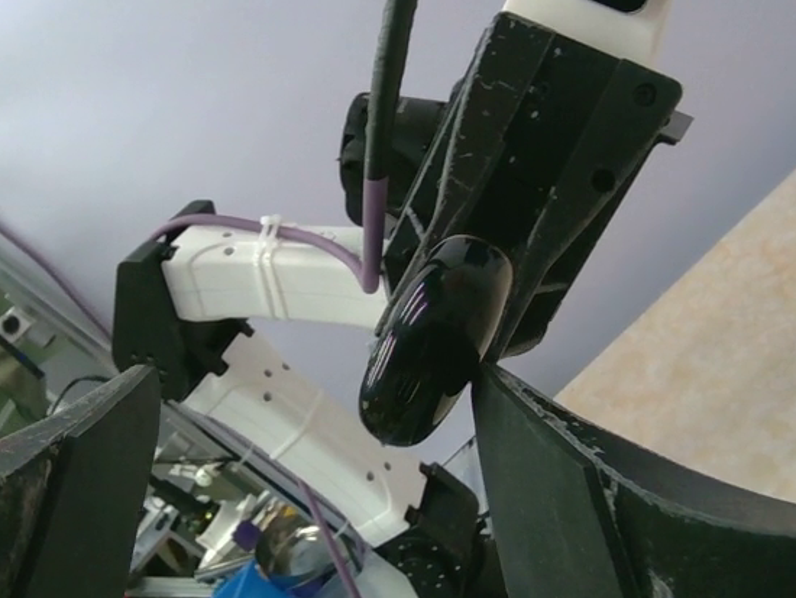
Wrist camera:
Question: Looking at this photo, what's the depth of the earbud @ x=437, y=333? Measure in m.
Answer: about 0.14 m

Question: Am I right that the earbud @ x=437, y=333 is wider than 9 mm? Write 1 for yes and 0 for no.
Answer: 1

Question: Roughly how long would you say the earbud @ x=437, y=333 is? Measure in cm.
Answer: about 5 cm

